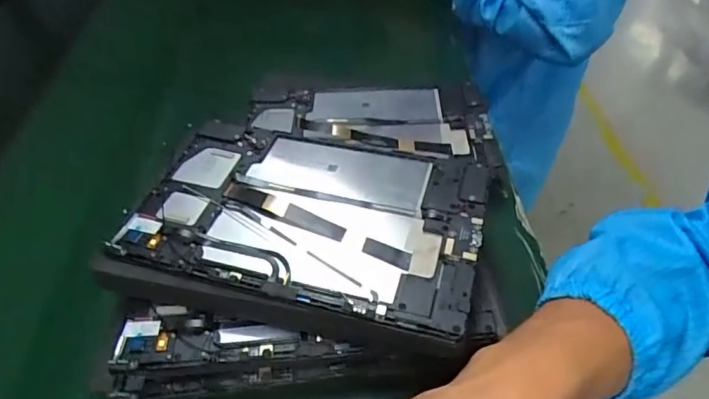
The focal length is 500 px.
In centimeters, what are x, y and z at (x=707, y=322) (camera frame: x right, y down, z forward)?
(22.6, 7.8, 32.1)

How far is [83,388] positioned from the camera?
59.36 inches

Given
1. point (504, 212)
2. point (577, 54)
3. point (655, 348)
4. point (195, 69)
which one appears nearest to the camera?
point (655, 348)

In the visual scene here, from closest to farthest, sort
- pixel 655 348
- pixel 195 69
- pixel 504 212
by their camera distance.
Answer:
pixel 655 348 → pixel 504 212 → pixel 195 69

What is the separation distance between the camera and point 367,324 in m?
0.30

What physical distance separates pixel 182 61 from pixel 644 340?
1.05 m

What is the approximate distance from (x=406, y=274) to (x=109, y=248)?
199mm

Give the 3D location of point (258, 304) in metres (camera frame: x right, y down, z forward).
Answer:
(-0.060, 0.066, 0.311)

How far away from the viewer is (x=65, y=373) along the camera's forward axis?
148.5cm

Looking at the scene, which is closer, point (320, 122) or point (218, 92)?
point (320, 122)

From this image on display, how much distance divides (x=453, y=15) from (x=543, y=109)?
0.26 m

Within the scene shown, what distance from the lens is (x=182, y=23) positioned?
1.00m

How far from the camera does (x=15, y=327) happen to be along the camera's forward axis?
4.490ft

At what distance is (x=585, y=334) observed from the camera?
0.28 metres

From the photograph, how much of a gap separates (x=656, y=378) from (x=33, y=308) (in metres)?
1.54

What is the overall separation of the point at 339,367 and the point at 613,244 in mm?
197

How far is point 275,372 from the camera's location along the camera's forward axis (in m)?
0.32

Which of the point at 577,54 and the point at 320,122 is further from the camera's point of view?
the point at 577,54

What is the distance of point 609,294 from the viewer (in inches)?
12.15

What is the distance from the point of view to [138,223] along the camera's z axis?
35.1 centimetres

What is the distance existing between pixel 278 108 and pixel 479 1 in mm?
322

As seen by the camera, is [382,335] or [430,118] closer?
[382,335]

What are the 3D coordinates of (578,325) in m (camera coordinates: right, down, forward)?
(0.130, 0.073, 0.290)
